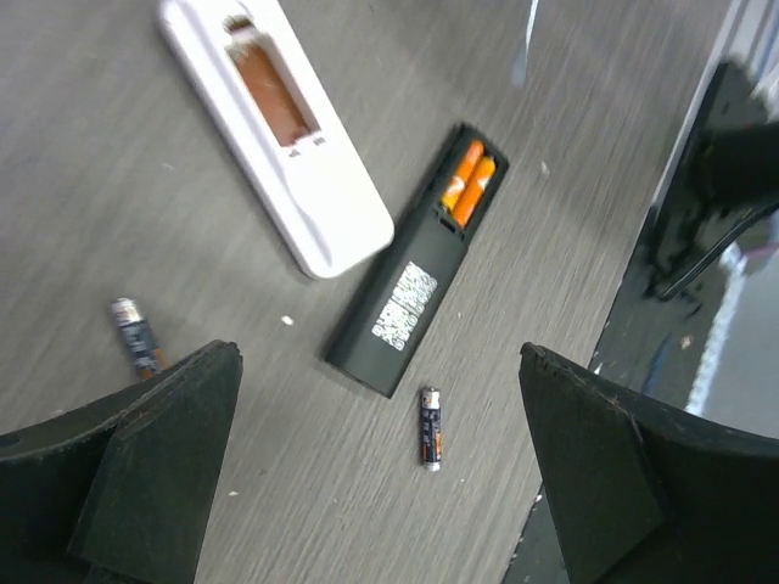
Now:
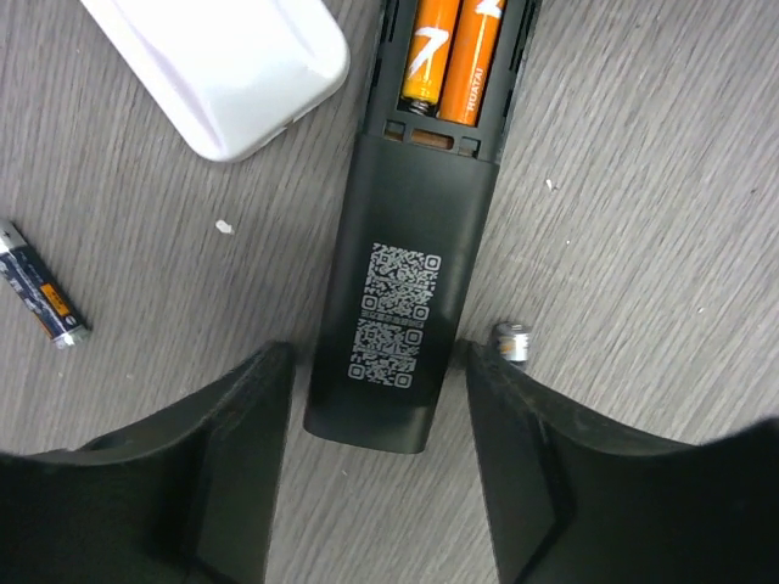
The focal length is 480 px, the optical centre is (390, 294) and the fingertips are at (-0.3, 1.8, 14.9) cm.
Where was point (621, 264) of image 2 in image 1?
[489, 360]
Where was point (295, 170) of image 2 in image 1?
[337, 290]
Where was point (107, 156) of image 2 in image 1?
[221, 265]
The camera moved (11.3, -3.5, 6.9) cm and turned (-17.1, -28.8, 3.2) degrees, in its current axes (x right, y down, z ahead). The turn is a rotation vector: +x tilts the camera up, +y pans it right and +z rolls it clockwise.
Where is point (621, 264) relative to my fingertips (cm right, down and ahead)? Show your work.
In image 1: (489, 360)
Lens distortion: small
Without the rotation = (489, 360) rotated by (17.1, 28.8, -3.2) degrees = (803, 195)
Disparity in x = 803 - 621 = 182 px
Pixels from centre = 803 - 390 = 413 px
Depth = (focal length · move right - pixels from centre · move ahead) / disparity = (480 · 11.3 - 413 · 6.9) / 182 = (5424 - 2849.7) / 182 = 2574.3 / 182 = 14.1 cm
Right of the camera = (x - centre x) · depth / focal length = (621 - 390) · 14.1 / 480 = 6.8 cm
Down from the camera = (y - centre y) · depth / focal length = (264 - 294) · 14.1 / 480 = -0.9 cm
Offset = (right, down, depth) - fingertips = (6.8, -0.9, 14.1) - (-0.3, 1.8, 14.9) = (7.1, -2.7, -0.8) cm
Between the fingers? no
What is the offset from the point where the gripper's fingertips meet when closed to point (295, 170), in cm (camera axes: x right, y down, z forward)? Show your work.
In image 1: (337, 290)
Lens distortion: small
Without the rotation = (337, 290) rotated by (17.1, 28.8, -3.2) degrees = (590, 128)
Disparity in x = 590 - 295 = 295 px
Pixels from centre = 590 - 390 = 200 px
Depth = (focal length · move right - pixels from centre · move ahead) / disparity = (480 · 11.3 - 200 · 6.9) / 295 = (5424 - 1380) / 295 = 4044 / 295 = 13.7 cm
Right of the camera = (x - centre x) · depth / focal length = (295 - 390) · 13.7 / 480 = -2.7 cm
Down from the camera = (y - centre y) · depth / focal length = (170 - 294) · 13.7 / 480 = -3.5 cm
Offset = (right, down, depth) - fingertips = (-2.7, -3.5, 13.7) - (-0.3, 1.8, 14.9) = (-2.4, -5.3, -1.2) cm
Between the fingers? no
